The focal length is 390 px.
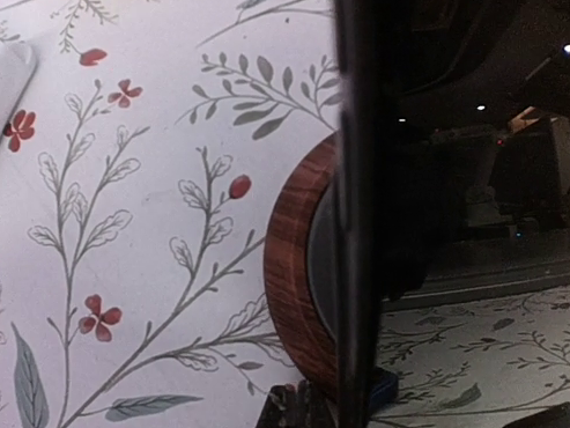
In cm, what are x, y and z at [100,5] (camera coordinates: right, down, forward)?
(-8.0, -8.9, 14.0)

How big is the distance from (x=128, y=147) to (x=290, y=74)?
0.192 feet

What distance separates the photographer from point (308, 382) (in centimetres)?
9.5

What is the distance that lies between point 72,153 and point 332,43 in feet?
0.322

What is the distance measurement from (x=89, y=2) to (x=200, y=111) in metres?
0.085

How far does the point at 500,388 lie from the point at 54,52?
199 millimetres

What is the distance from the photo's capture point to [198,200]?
0.115 meters

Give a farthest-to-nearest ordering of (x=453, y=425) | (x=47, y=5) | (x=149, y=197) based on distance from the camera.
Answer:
(x=47, y=5) > (x=149, y=197) > (x=453, y=425)

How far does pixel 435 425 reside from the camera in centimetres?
9.4

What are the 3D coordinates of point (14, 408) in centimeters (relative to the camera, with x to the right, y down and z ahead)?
(-8.7, 6.3, 9.6)

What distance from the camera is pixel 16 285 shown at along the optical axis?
0.354 ft

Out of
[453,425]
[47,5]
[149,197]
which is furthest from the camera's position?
[47,5]

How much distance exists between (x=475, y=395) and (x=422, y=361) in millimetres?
20

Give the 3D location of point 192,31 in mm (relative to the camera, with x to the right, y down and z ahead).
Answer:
(-35, -67, 133)

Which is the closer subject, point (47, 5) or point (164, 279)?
point (164, 279)

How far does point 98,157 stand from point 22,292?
5.1cm

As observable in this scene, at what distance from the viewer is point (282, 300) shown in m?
0.100

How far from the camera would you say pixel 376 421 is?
0.311ft

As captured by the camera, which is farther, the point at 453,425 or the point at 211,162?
the point at 211,162

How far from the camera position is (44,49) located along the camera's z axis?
0.135 m

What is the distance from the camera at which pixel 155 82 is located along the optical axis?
0.416ft

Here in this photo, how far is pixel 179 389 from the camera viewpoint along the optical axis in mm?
100
